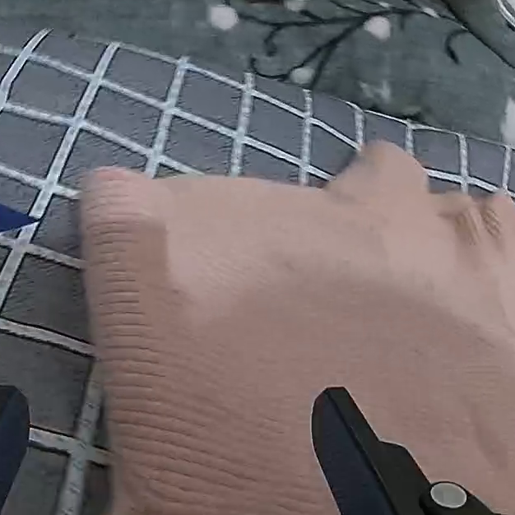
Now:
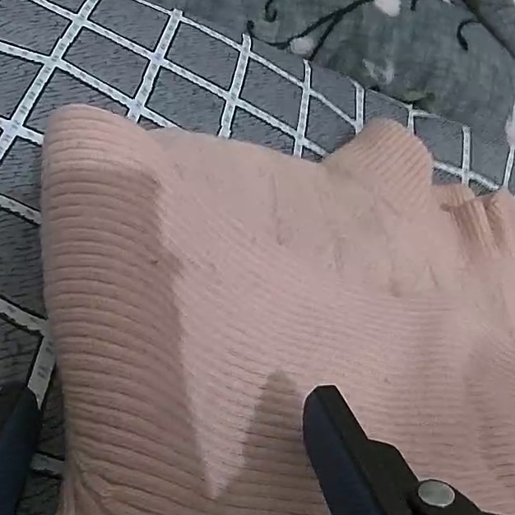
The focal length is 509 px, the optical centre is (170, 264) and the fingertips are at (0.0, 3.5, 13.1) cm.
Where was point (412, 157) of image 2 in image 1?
[408, 173]
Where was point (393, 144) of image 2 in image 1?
[389, 163]
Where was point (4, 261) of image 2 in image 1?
[55, 302]
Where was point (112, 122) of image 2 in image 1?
[130, 179]
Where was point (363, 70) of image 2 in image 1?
[360, 92]
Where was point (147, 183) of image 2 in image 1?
[166, 227]
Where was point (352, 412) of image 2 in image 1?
[363, 413]
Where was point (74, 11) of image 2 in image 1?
[90, 71]
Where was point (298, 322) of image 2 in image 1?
[308, 334]
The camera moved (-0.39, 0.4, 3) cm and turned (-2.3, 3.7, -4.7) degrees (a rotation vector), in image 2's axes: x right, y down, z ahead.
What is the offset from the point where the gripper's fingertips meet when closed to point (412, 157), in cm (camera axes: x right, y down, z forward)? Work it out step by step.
In image 1: (408, 173)
Lens distortion: large, but it has little effect on this depth
With the camera's turn undone = (408, 173) rotated by (2.3, -3.7, 4.7) degrees = (378, 173)
Parallax in x = 378 - 412 = -34 px
Pixels from centre = 378 - 170 = 208 px
Depth = (focal length * move right - pixels from centre * move ahead) / parallax = (509 * (-0.39) - 208 * 3) / (-34) = (-198.51 - 624) / (-34) = -822.51 / (-34) = 24.2 cm
Right of the camera ≈ 12.8 cm
Down from the camera ≈ -5.6 cm
From the fingertips = (right, down, depth) - fingertips = (12.8, -5.6, 24.2) - (0.0, 3.5, 13.1) = (12.8, -9.1, 11.1) cm
Would closing now pinch that exact spot? no
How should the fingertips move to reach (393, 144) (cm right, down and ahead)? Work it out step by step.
In image 1: (389, 163)
Lens distortion: large, but it has little effect on this depth
With the camera's turn undone = (389, 163) rotated by (2.3, -3.7, 4.7) degrees = (361, 161)
Parallax in x = 361 - 393 = -32 px
Pixels from centre = 361 - 170 = 191 px
Depth = (focal length * move right - pixels from centre * move ahead) / parallax = (509 * (-0.39) - 191 * 3) / (-32) = (-198.51 - 573) / (-32) = -771.51 / (-32) = 24.1 cm
Right of the camera ≈ 11.6 cm
Down from the camera ≈ -6.2 cm
From the fingertips = (right, down, depth) - fingertips = (11.6, -6.2, 24.1) - (0.0, 3.5, 13.1) = (11.6, -9.7, 11.0) cm
Would closing now pinch that exact spot? no
